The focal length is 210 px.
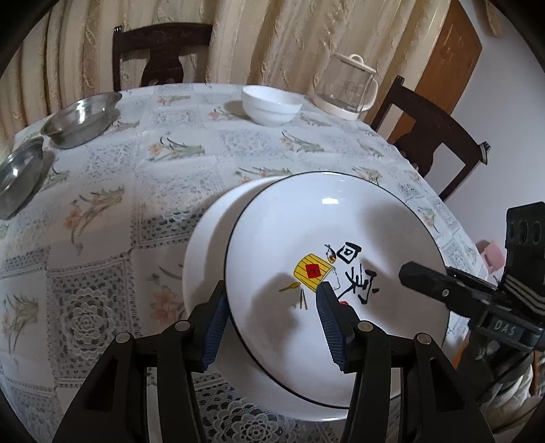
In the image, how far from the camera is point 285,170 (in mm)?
268

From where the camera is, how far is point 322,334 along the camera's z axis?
0.127 m

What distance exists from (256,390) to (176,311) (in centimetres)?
8.1

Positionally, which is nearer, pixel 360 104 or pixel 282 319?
pixel 282 319

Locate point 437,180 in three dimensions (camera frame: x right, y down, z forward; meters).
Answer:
(0.550, -0.169, 0.528)

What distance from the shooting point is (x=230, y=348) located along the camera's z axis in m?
0.095

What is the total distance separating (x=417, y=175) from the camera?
0.439 m

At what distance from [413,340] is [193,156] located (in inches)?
10.86

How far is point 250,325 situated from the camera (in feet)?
0.379

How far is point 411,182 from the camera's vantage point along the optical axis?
38.6cm

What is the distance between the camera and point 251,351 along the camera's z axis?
93 mm

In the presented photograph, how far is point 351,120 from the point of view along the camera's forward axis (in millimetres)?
524

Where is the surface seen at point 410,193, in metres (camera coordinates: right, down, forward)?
(0.276, -0.075, 0.350)

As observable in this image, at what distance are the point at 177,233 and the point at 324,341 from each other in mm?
146

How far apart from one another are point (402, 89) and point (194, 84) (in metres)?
0.663

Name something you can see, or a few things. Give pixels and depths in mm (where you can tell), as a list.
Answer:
- brown door [453, 61]
- white bowl [271, 105]: 295 mm
- cream lid [360, 64]: 388 mm
- plain white plate [204, 245]: 131 mm
- round table [102, 211]: 159 mm

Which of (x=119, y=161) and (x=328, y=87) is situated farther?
(x=328, y=87)

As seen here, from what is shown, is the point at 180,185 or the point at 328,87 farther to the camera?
the point at 328,87
